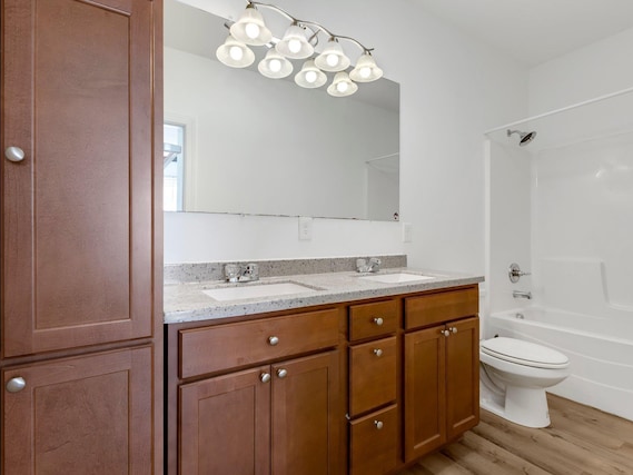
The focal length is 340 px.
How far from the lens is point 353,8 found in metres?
1.96

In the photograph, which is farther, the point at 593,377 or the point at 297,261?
the point at 593,377

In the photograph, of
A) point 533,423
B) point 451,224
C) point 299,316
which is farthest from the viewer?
point 451,224

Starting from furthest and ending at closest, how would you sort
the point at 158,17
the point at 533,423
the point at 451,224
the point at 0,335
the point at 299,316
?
the point at 451,224 → the point at 533,423 → the point at 299,316 → the point at 158,17 → the point at 0,335

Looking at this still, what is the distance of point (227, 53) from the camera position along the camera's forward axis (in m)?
1.55

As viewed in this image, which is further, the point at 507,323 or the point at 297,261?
the point at 507,323

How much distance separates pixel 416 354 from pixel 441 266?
3.38 ft

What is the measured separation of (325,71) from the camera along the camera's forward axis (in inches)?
72.7

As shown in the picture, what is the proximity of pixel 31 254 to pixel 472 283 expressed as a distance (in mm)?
1792

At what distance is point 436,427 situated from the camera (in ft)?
5.28

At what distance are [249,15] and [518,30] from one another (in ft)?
7.26

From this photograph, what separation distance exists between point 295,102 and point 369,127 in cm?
52

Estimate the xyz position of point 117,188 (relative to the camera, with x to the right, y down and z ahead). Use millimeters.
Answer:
(-503, -123, 863)

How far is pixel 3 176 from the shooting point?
74 centimetres

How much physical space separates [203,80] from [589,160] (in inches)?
120

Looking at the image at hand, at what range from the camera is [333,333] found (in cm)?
125

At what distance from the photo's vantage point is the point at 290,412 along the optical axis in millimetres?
1143

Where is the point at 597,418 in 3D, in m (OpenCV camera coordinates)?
(1.72, 1.11, 2.09)

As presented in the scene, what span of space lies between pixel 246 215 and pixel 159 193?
0.73 metres

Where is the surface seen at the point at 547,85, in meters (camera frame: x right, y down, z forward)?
(2.05, -1.35, 3.03)

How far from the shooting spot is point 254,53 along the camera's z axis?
1.65m

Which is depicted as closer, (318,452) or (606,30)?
(318,452)

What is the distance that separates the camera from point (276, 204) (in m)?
1.73
